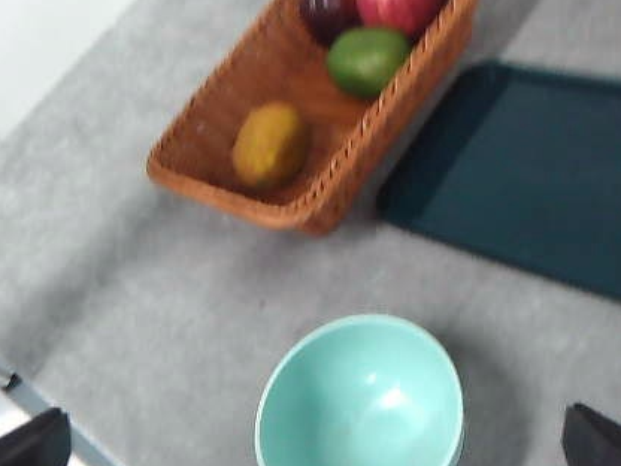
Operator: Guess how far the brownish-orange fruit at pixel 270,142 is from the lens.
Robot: It's about 522 millimeters away.
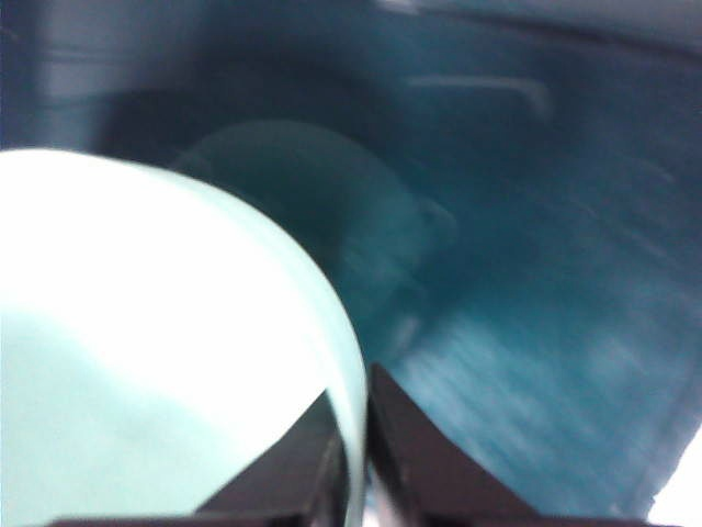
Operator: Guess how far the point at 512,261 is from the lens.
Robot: It's about 132 millimeters away.
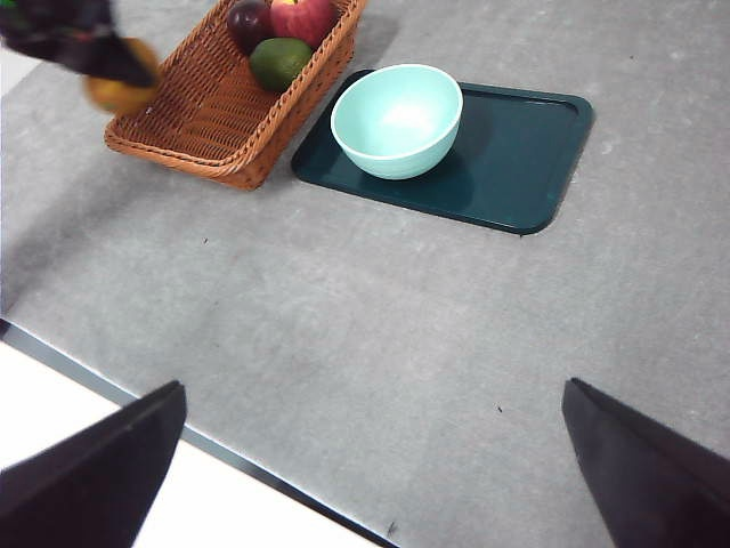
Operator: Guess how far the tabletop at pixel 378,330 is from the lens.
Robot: It's about 416 millimeters away.
